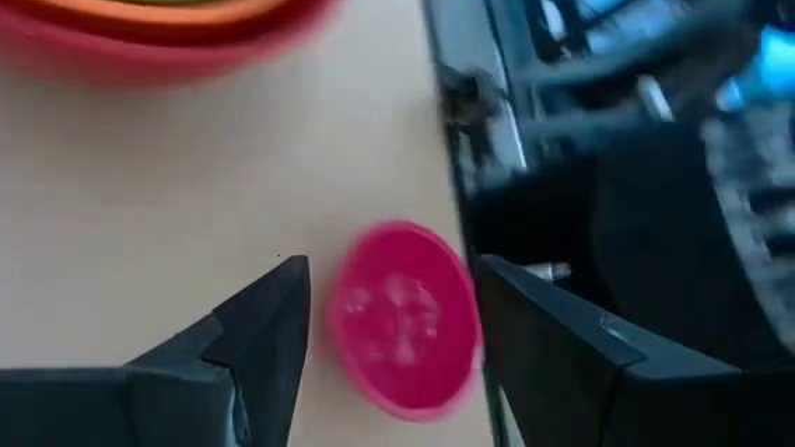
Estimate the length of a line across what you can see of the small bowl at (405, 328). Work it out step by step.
Physical span ≈ 12.3 cm
Opposite edges: (382, 222), (422, 420)
Span in the image = sqrt((422 - 382)^2 + (420 - 222)^2) = 202 px
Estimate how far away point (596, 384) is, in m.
0.062
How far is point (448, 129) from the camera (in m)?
0.455
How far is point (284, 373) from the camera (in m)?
0.082
